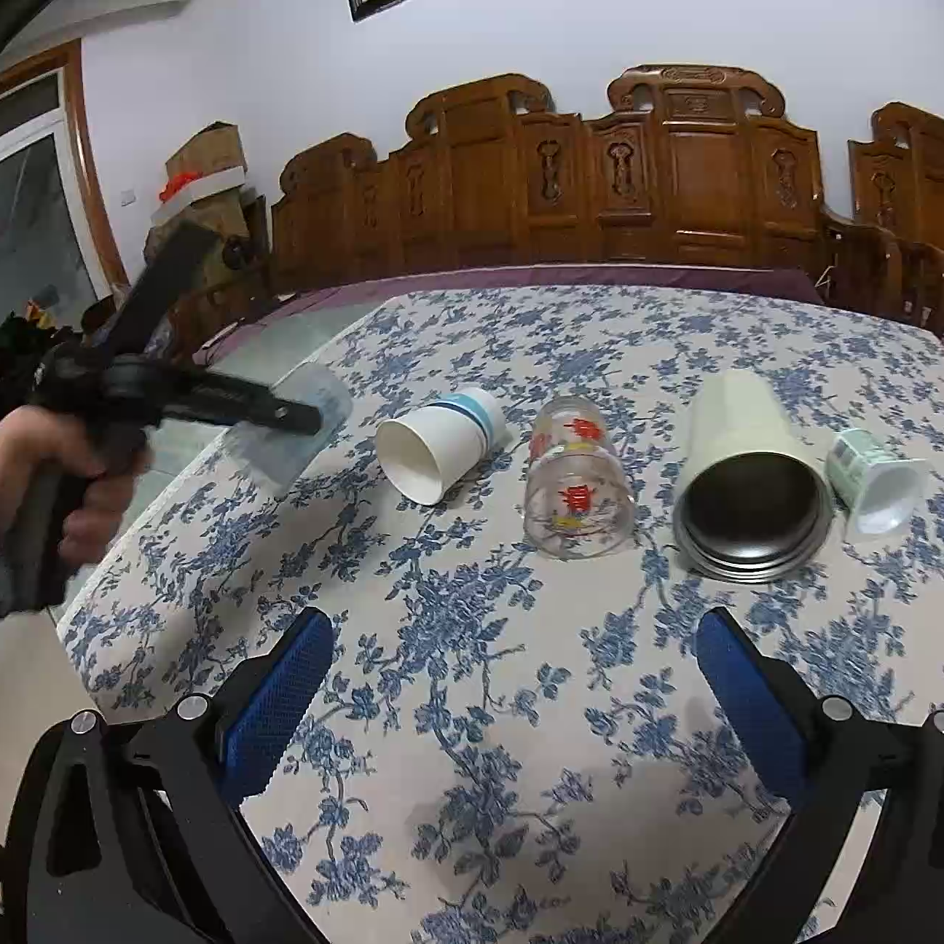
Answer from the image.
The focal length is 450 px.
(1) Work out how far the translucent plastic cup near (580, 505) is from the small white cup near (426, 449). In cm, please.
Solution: It's about 11.2 cm.
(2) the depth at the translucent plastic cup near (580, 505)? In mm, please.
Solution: It's 301 mm away.
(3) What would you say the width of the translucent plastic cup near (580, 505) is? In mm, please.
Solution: It measures about 56 mm.
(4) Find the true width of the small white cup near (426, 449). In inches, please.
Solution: 2.3 in, roughly.
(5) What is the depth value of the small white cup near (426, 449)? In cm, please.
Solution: Approximately 30.6 cm.
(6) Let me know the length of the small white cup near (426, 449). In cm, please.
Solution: close to 10.2 cm
